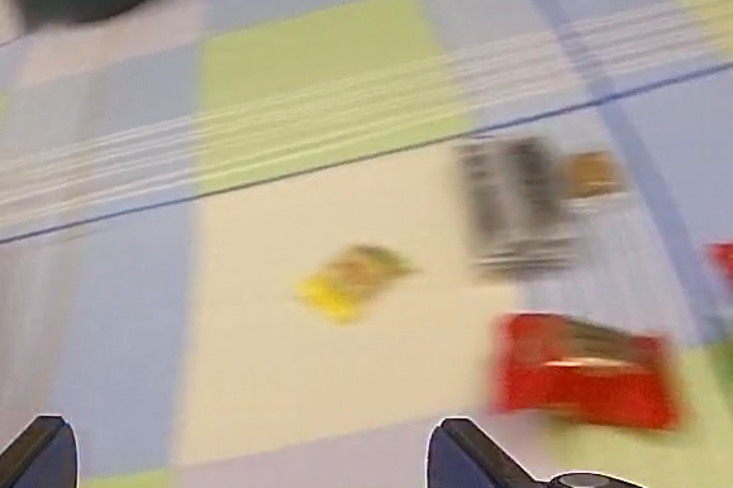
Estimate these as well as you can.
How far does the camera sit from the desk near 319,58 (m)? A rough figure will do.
I'd say 0.58 m.
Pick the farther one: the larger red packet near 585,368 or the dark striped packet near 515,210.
The dark striped packet is the more distant one.
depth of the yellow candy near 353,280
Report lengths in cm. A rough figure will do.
Somewhere near 42 cm.
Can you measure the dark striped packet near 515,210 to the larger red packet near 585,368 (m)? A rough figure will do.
My estimate is 0.10 m.
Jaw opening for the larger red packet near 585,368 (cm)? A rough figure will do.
About 4 cm, judging by the image.
